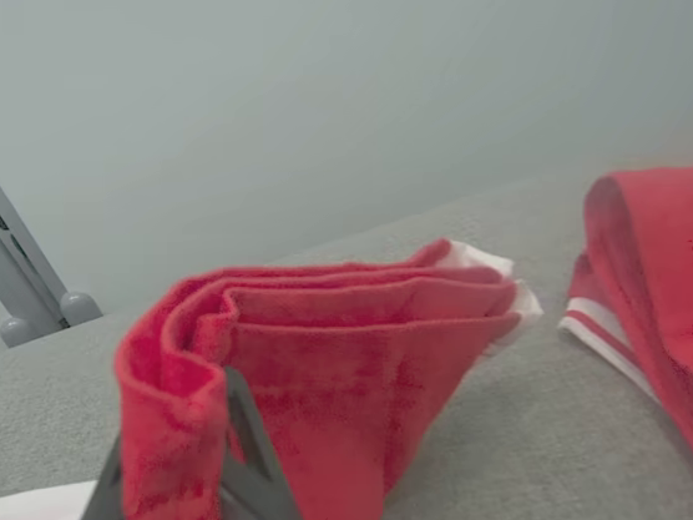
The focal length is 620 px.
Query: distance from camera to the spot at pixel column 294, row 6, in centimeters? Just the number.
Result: 53.0
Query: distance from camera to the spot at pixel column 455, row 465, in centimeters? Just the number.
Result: 19.0
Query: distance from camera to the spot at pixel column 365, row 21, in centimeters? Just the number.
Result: 54.6
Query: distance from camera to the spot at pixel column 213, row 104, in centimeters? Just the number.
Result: 55.7
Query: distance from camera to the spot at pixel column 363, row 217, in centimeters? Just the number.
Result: 63.5
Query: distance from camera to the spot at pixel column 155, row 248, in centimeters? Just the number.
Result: 62.0
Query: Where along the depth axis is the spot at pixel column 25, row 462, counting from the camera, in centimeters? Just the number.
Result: 23.0
